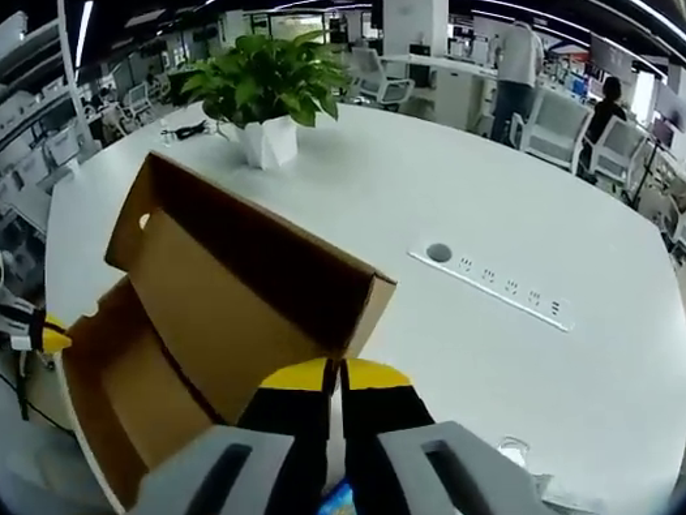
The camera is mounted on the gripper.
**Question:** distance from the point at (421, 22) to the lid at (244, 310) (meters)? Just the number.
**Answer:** 5.738

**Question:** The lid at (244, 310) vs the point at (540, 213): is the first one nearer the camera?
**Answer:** Yes

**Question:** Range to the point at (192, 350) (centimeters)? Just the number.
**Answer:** 19.8

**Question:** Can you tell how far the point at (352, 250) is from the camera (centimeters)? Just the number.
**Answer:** 42.5

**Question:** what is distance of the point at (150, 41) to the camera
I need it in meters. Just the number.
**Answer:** 3.632

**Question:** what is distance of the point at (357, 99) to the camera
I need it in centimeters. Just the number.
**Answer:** 255.0

